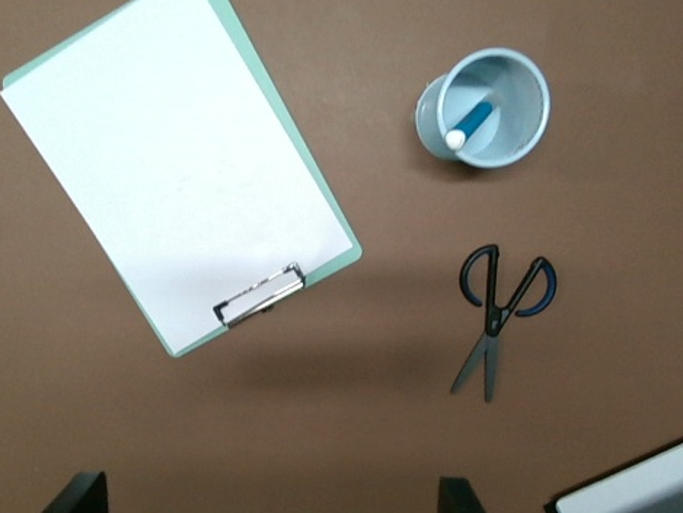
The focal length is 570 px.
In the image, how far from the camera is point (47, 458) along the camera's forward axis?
22.45 inches

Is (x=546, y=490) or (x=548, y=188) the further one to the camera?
(x=546, y=490)

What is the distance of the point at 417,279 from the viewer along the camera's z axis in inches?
22.37

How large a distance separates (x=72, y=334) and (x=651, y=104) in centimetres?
61.2

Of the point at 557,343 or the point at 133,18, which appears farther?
the point at 557,343

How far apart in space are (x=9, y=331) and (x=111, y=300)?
11.0 cm

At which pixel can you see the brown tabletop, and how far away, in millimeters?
[326, 414], 583 millimeters

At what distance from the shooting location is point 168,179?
53.8 cm

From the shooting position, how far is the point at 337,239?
0.555 m

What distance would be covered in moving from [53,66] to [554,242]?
1.669ft

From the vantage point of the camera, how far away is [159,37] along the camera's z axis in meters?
0.519

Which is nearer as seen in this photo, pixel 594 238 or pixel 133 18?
pixel 133 18

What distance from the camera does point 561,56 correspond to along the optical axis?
0.546m

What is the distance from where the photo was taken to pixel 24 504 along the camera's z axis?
57.6 centimetres

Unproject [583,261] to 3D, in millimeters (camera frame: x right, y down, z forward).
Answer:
(242, 6, 576)

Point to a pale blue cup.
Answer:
(516, 111)

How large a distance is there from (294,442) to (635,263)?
1.292 feet

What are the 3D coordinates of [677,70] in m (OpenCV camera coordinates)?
(0.318, -0.175, 0.555)

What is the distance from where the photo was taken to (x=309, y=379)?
1.891ft
